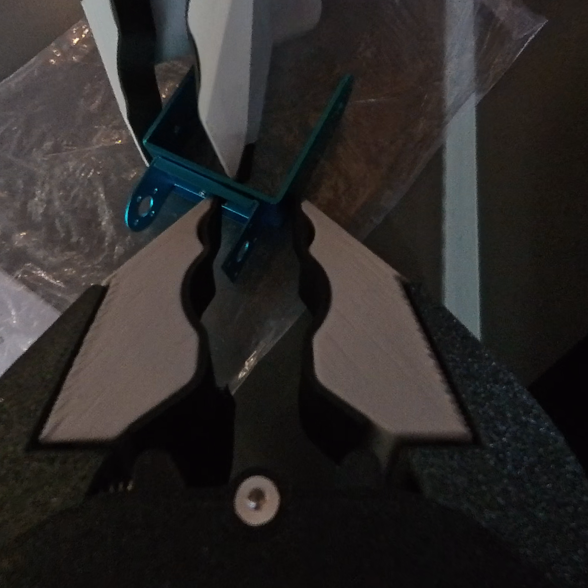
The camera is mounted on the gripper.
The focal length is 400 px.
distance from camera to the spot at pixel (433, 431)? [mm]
69 mm
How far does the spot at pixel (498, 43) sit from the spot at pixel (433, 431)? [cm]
18.0 cm
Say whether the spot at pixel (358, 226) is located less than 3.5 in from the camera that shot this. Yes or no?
no
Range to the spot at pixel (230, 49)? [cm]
10.3 cm
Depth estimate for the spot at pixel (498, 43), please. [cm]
17.0 cm
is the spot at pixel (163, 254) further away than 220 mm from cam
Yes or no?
no
